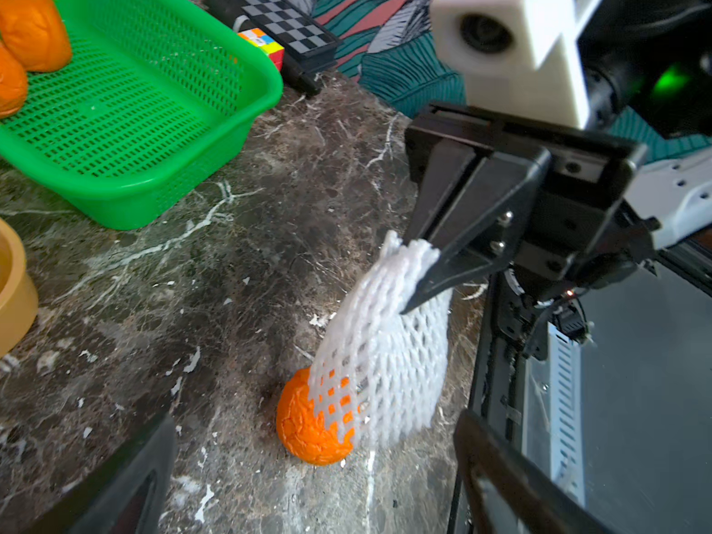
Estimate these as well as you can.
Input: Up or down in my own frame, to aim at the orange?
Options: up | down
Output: down
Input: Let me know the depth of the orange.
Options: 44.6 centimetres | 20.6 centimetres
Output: 20.6 centimetres
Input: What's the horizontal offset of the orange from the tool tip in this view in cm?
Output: 0.2 centimetres to the left
